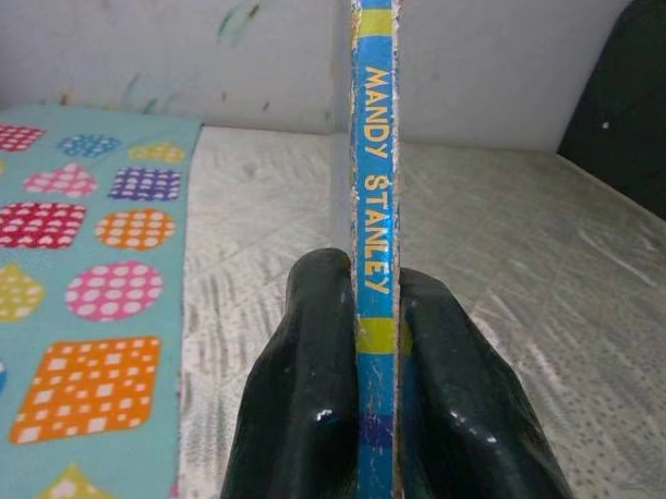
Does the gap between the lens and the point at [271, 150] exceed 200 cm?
No.
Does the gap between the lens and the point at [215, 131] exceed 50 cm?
Yes.
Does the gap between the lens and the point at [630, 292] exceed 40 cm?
Yes.
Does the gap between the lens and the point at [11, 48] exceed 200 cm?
No.
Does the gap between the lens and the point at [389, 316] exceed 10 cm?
No.
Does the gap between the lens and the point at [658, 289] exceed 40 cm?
Yes.
